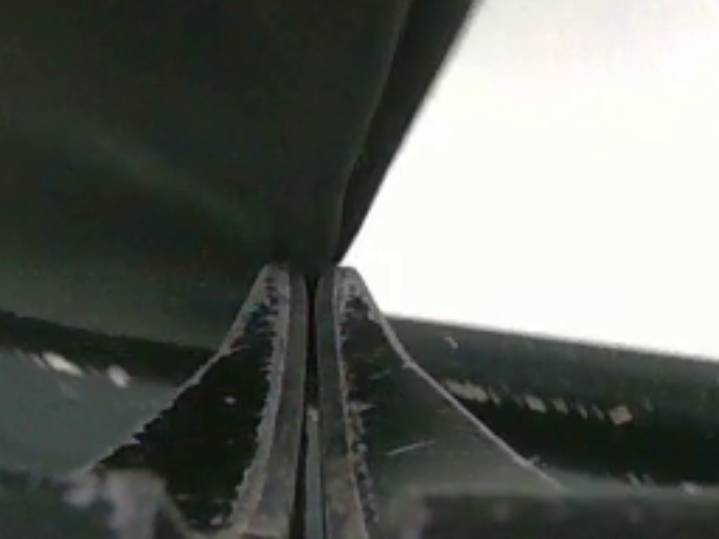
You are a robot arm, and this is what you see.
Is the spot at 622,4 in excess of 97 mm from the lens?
Yes.
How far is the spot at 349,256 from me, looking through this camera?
It's roughly 295 mm from the lens.
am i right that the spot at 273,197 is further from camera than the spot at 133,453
Yes.
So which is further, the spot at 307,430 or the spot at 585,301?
The spot at 585,301 is further.
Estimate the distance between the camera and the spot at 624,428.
Roughly 278 mm from the viewpoint.
